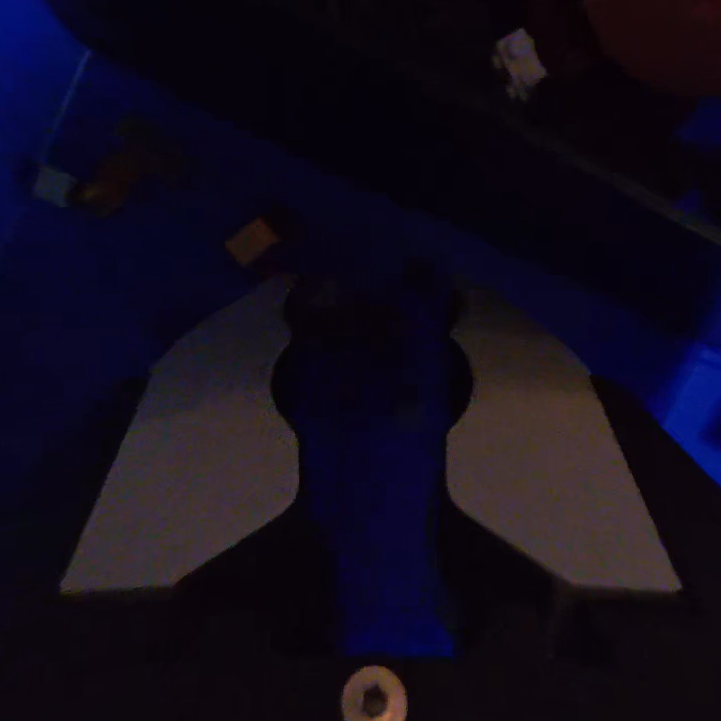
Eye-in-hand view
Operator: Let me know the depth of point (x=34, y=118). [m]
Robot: 0.122 metres.
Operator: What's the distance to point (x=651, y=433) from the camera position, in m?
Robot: 0.082 metres.
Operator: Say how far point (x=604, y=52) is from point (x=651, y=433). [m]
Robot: 0.100 metres.
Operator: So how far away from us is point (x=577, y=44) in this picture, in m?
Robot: 0.129 metres.
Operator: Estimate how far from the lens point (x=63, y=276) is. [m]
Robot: 0.139 metres.
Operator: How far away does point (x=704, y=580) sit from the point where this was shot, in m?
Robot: 0.064 metres.
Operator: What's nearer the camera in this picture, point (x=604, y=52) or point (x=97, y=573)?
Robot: Point (x=97, y=573).
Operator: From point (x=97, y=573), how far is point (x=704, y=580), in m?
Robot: 0.069 metres.
